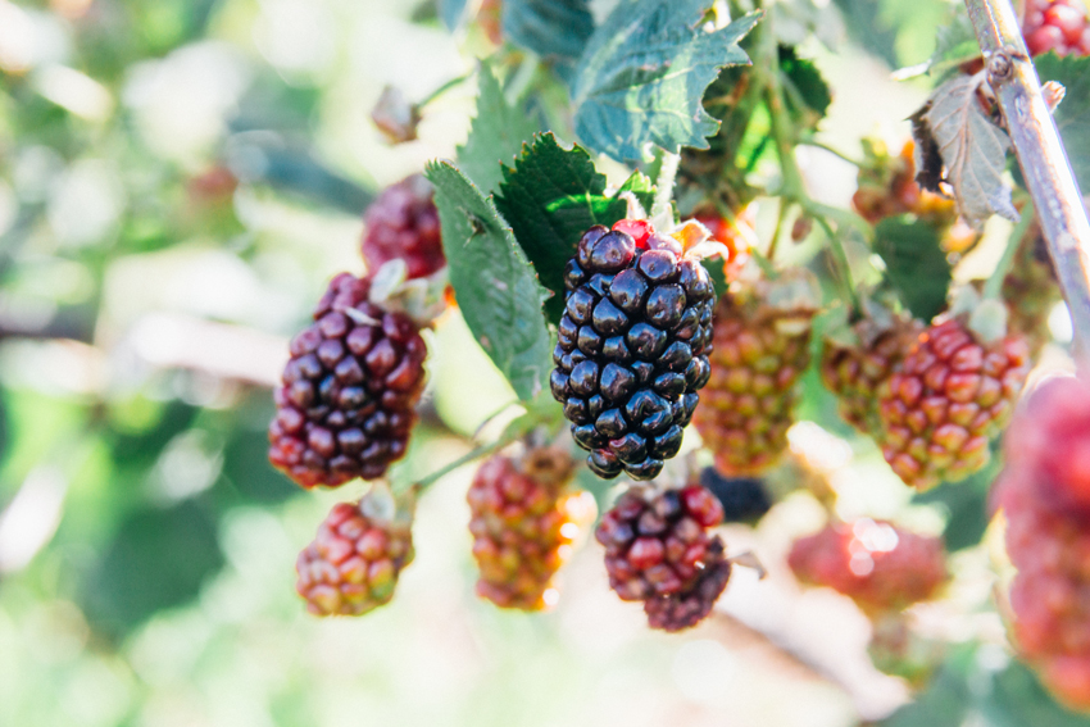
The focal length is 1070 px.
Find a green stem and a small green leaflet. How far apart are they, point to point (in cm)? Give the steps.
Green stem: pixel (464, 460), depth ≈ 14.7 cm
Small green leaflet: pixel (493, 282), depth ≈ 14.0 cm
Gap across the image ≈ 2.4 cm
Depth gap = 14.7 - 14.0 = 0.7 cm
Distance = sqrt(gap across the image^2 + depth gap^2) = sqrt(2.4^2 + 0.7^2) = 2.5 cm
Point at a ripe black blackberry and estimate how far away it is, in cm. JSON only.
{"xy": [632, 348], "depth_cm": 11.3}
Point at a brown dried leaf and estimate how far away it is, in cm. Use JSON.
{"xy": [967, 149], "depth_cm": 13.5}
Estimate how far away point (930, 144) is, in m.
0.14
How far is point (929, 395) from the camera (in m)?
0.15
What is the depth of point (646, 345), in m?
0.11
